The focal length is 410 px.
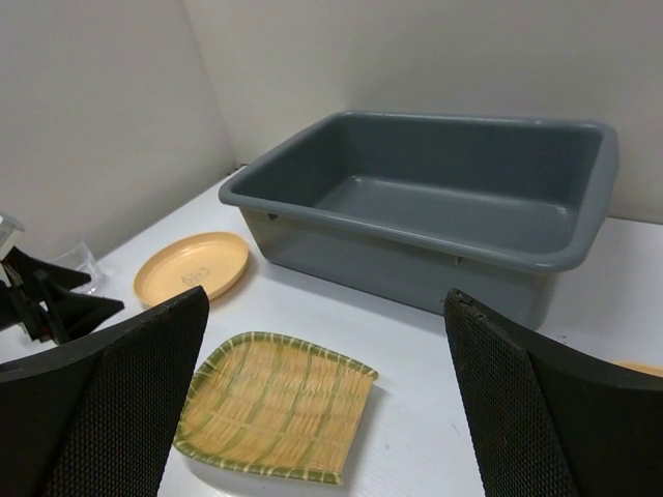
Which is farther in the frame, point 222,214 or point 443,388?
point 222,214

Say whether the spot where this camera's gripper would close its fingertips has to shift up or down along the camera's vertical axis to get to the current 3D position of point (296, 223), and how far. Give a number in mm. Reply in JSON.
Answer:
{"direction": "up", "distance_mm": 50}

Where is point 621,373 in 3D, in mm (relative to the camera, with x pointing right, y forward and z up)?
(52, 75, -24)

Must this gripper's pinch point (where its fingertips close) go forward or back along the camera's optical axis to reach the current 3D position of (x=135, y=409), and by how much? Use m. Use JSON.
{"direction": "back", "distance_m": 0.051}

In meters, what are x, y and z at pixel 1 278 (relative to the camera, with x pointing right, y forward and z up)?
(-0.356, 0.422, -0.034)

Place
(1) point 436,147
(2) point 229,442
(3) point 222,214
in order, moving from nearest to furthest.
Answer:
1. (2) point 229,442
2. (1) point 436,147
3. (3) point 222,214

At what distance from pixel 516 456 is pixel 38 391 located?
94mm

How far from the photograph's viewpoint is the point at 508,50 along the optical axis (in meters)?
0.618

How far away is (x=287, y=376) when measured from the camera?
48.6 centimetres

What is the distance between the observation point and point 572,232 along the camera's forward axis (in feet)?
1.349

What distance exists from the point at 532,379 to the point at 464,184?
71.7 cm

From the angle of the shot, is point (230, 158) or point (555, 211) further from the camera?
point (230, 158)

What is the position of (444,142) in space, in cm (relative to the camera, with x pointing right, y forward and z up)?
(18.9, 73.6, 18.7)

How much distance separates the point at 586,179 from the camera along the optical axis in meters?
0.536

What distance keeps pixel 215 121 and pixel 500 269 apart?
2.826 ft

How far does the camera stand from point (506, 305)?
1.494 feet

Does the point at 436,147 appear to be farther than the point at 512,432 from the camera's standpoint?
Yes

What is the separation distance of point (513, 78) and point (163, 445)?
0.695 metres

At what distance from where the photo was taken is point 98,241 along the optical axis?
0.851 metres

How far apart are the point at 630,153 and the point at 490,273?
0.377 metres

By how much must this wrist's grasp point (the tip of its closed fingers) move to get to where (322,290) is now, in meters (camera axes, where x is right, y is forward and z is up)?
(-0.021, 0.470, -0.049)

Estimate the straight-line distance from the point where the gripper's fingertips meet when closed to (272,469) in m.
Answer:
0.303

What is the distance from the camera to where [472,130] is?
2.288 feet

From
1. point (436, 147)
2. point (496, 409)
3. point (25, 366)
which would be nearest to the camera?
point (25, 366)

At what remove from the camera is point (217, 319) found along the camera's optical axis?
1.983ft

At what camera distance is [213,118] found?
1.034 meters

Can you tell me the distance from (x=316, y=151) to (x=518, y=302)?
0.489 m
